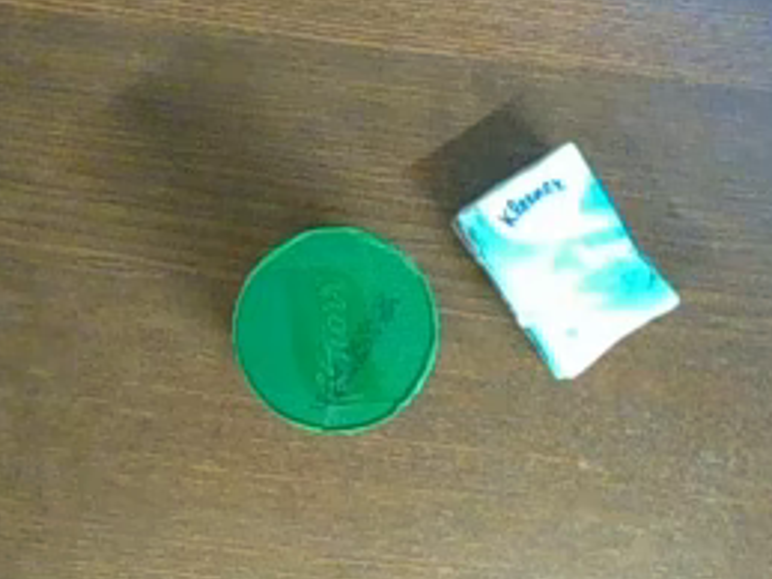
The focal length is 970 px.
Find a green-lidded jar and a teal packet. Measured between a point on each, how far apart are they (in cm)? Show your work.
Green-lidded jar: at (338, 317), depth ≈ 31.0 cm
Teal packet: at (543, 231), depth ≈ 36.1 cm
Offset in the image plane ≈ 8.7 cm
Depth offset = 36.1 − 31.0 = 5.1 cm
Straight-line distance = √(offset in the image plane² + depth offset²) = √(8.7² + 5.1²) = 10.1 cm
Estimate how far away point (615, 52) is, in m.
0.393
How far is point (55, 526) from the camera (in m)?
0.396
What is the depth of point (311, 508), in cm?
39.2
